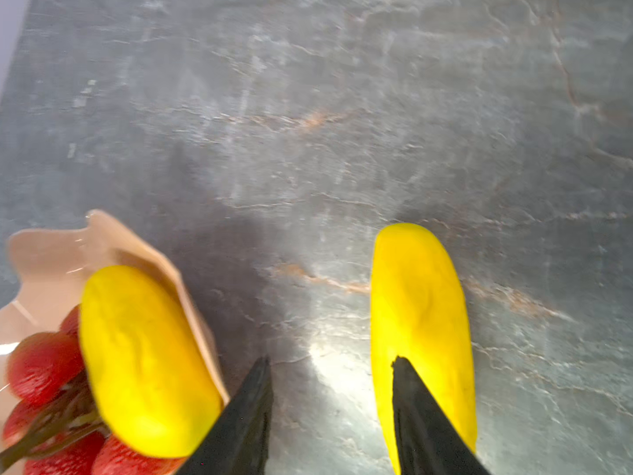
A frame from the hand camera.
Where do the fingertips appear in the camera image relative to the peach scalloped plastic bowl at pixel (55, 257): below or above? below
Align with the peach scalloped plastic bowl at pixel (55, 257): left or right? left
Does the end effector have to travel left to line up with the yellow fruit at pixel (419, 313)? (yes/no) no
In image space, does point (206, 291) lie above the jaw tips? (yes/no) yes
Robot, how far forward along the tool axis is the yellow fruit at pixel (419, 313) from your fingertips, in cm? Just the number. 4
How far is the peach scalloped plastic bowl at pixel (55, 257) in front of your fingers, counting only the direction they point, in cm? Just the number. 13
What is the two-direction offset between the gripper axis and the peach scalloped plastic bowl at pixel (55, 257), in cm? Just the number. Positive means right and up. -21, -5
